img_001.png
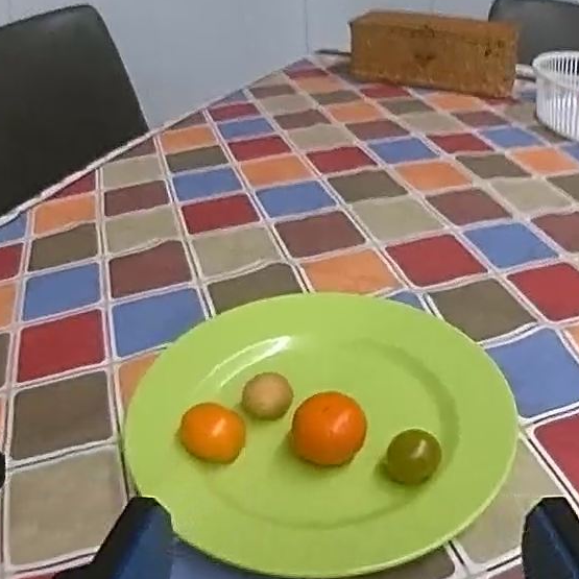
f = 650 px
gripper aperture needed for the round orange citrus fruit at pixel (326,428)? 0.039 metres
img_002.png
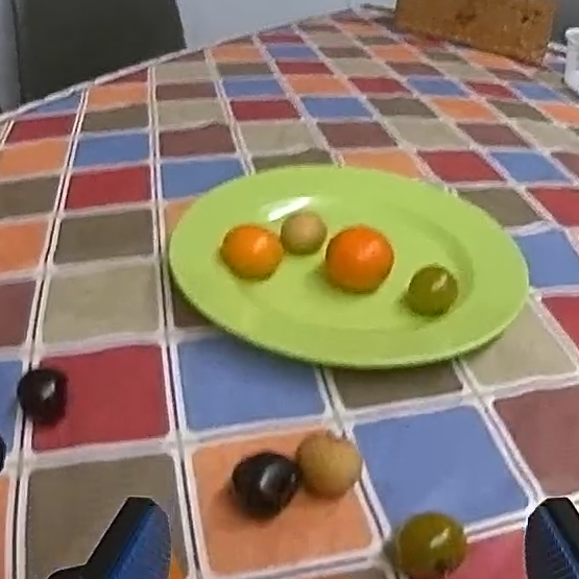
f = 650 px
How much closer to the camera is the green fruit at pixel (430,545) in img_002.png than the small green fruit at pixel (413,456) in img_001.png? 0.088 metres
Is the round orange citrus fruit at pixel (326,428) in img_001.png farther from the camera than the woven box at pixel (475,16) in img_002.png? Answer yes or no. No
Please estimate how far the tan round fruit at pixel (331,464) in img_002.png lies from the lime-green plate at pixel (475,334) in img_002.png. 0.121 metres
